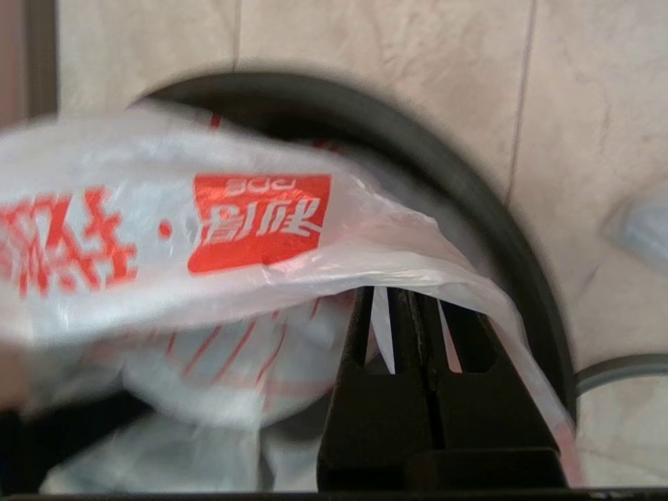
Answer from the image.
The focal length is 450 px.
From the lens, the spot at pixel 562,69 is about 329 millimeters away.
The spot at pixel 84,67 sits 611 millimeters from the camera.
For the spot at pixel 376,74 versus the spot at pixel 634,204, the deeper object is the spot at pixel 376,74.
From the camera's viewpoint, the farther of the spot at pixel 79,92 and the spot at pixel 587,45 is the spot at pixel 79,92.
